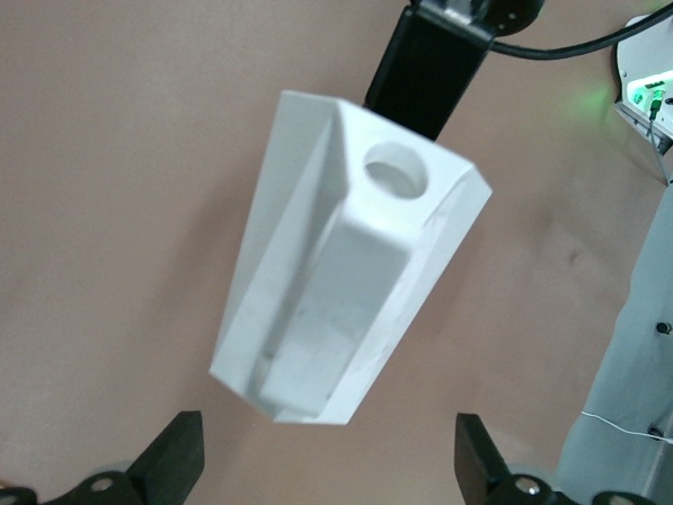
<question>how far ahead along the gripper direction is the cup</question>
<answer>9mm</answer>
<question>How far left or right of the fingertips is the cup?</question>
<answer>Right by 5mm</answer>
<question>In its own camera frame, must the tool tip rise or drop to point straight at the cup?</question>
<answer>Up</answer>
